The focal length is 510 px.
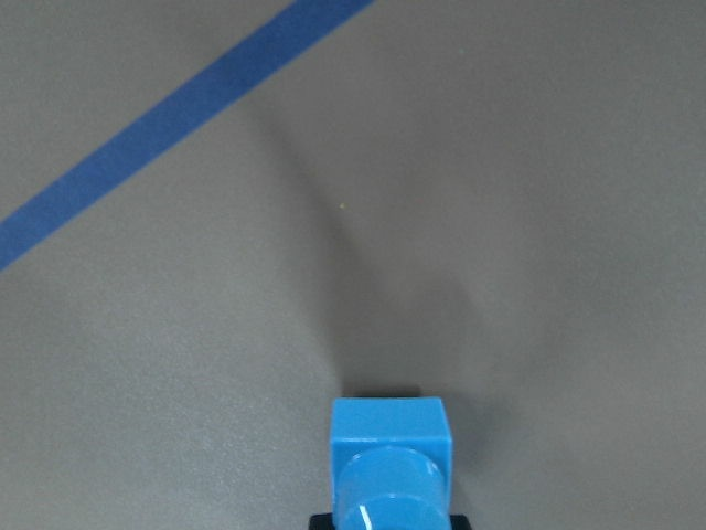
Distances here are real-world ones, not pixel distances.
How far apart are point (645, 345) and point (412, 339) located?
73mm

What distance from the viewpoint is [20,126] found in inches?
5.87

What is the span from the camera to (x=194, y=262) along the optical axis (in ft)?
0.512

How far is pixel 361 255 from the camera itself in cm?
15.3

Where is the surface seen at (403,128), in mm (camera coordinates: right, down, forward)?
(14, -39, 143)

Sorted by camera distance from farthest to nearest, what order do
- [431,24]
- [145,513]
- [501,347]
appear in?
[145,513] → [501,347] → [431,24]

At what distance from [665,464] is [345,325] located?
11.8cm

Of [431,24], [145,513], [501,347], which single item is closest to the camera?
[431,24]

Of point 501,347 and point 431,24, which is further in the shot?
point 501,347

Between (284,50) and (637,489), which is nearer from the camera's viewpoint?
(284,50)

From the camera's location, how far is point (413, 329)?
159mm

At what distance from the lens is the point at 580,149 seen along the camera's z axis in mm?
144

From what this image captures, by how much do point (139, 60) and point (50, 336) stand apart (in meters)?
0.091

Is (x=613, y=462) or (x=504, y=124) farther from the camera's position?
(x=613, y=462)

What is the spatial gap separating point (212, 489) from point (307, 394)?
0.052m

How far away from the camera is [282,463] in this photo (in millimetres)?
177

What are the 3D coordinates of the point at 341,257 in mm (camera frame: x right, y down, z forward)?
(-4, -3, 153)

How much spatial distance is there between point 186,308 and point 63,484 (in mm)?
85

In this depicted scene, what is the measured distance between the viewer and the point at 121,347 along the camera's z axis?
0.166 meters

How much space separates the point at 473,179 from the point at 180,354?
106 mm

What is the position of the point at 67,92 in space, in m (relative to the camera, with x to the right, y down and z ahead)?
(-0.082, -0.050, 0.146)

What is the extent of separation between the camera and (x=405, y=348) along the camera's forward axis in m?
0.161

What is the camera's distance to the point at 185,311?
16.1 centimetres
